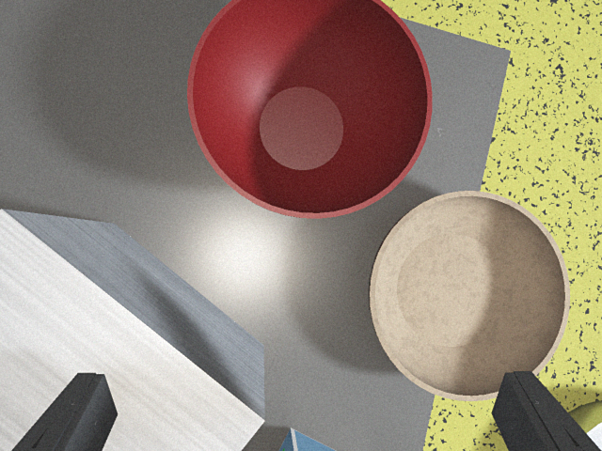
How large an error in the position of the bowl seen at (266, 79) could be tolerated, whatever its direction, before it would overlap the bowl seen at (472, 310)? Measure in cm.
1.8

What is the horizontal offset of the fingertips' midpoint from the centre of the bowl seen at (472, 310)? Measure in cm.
7.9

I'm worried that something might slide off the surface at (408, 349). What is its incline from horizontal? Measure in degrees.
38

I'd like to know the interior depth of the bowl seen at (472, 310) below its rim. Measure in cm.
1.9

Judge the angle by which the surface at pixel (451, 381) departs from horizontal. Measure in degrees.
56

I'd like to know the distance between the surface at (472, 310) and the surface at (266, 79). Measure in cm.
14.2

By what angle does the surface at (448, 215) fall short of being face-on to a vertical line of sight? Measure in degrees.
38

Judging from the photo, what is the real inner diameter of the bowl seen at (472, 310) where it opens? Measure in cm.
8.3

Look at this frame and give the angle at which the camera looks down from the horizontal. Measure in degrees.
84

